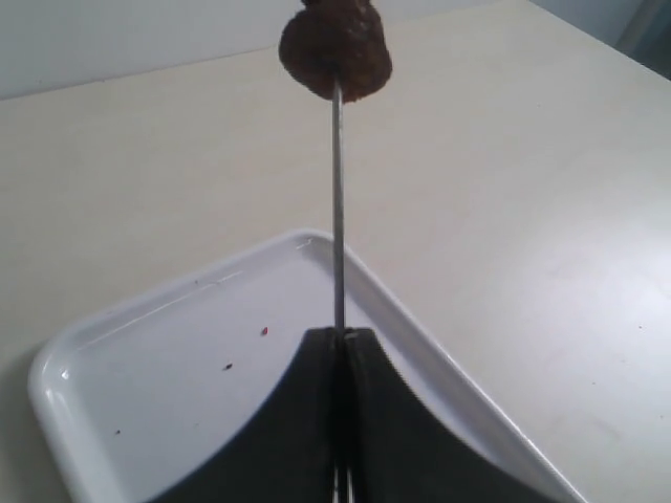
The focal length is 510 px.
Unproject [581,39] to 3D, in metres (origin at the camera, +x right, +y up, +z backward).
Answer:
(0.352, 0.268, -0.740)

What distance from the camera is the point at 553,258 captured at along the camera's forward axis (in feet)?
1.309

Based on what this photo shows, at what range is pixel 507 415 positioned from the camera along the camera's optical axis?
29.6cm

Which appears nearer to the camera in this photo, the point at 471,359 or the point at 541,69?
the point at 471,359

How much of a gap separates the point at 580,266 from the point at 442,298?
0.127 m

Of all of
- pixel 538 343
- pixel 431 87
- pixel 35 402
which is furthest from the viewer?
pixel 431 87

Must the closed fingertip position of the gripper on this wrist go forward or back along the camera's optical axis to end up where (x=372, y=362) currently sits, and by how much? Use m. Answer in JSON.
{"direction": "back", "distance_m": 0.023}

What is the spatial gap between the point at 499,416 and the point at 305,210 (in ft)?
0.615

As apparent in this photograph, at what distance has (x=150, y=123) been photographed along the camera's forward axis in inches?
16.26

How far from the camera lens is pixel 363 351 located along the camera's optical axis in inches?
3.99

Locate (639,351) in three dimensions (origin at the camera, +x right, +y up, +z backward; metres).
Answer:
(0.206, -0.083, -0.351)

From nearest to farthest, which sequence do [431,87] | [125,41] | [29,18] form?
[29,18] → [125,41] → [431,87]

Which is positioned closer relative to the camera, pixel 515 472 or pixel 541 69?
pixel 515 472

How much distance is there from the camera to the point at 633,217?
0.459 m

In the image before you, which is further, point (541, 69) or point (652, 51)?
point (652, 51)

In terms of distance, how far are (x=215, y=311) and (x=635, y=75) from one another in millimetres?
653

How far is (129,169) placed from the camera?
0.372 metres

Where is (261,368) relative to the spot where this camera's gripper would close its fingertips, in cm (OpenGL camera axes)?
(-4.1, -4.5, -16.3)

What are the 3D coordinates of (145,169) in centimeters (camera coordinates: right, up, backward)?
(-13.6, 4.3, -37.6)

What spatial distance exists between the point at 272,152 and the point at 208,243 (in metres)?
0.113

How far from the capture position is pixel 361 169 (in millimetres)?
428

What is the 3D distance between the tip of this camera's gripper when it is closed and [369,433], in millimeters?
46

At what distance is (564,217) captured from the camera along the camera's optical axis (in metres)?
0.438

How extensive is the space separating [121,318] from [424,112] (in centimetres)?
34.9

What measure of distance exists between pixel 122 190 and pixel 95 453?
0.589 ft

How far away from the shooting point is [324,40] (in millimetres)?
116

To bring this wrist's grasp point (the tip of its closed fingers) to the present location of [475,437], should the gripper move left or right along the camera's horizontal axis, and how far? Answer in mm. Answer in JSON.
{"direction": "right", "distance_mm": 75}
